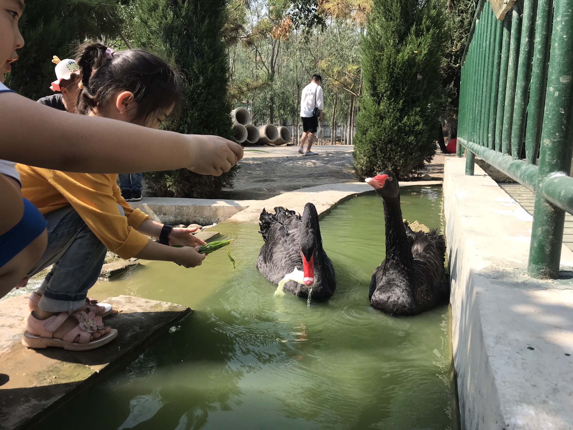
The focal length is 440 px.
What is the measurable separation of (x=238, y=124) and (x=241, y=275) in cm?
1461

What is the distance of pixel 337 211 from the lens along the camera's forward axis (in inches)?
238

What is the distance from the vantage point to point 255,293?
339 centimetres

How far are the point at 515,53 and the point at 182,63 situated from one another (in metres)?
5.61

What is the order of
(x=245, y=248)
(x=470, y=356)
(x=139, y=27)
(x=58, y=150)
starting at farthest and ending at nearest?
1. (x=139, y=27)
2. (x=245, y=248)
3. (x=470, y=356)
4. (x=58, y=150)

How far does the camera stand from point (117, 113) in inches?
83.5

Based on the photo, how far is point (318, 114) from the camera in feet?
41.8

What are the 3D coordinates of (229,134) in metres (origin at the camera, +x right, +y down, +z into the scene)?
(-0.96, -1.36, 7.48)

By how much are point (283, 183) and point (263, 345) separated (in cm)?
706

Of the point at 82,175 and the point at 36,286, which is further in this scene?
the point at 36,286

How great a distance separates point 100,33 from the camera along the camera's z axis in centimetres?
915

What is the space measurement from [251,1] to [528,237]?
24884 millimetres

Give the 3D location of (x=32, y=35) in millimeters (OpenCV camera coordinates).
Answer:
(-3702, -2606, 6438)

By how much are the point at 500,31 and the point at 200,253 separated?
2.62 metres

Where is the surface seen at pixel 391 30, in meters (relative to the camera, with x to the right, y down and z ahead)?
(2.05, -3.60, 8.64)

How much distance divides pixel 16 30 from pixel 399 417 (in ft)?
6.27

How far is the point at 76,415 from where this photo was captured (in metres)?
1.81

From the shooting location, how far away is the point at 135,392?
197cm

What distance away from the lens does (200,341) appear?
2492mm

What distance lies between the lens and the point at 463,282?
211 cm

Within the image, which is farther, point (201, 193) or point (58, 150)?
point (201, 193)

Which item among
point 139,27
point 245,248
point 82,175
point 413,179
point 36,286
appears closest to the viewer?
point 82,175

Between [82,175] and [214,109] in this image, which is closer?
[82,175]
